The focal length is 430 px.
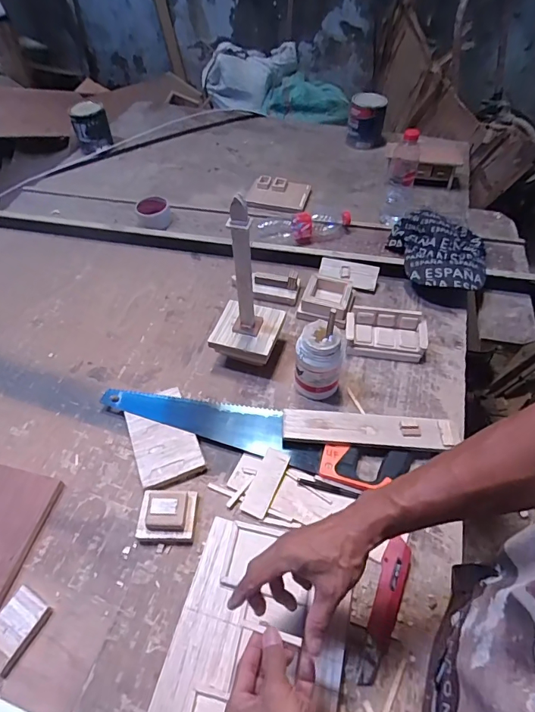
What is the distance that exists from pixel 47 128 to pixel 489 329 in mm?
1762

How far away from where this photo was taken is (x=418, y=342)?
0.80 meters

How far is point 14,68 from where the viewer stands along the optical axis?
190.1 cm

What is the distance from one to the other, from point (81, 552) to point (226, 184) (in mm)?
1023

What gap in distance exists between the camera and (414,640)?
55.7cm

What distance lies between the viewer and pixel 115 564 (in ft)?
2.00

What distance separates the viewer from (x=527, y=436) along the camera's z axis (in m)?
0.38

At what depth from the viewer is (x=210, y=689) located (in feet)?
1.68

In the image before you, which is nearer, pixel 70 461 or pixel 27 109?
pixel 70 461

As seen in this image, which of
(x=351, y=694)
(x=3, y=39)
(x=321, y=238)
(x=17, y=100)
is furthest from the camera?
(x=3, y=39)

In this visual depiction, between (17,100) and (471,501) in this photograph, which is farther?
(17,100)

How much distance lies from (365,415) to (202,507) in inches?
11.67

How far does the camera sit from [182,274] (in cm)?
97.5

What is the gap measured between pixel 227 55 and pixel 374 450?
173.7 centimetres

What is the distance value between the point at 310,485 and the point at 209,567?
0.18m

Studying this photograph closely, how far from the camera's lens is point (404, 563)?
59.3 cm

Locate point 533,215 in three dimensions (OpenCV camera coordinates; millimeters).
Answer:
(1024, -547, 1677)

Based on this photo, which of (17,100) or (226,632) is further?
(17,100)

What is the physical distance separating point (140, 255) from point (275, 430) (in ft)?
1.89

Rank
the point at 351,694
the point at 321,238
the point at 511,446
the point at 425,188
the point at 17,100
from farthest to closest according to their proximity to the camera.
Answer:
the point at 17,100 > the point at 425,188 > the point at 321,238 > the point at 351,694 > the point at 511,446

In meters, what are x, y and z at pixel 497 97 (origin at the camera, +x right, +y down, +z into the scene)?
(0.740, -0.837, 1.377)

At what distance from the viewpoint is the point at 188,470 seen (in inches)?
26.54

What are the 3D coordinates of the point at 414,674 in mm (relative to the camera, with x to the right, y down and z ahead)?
(173, 376, 538)
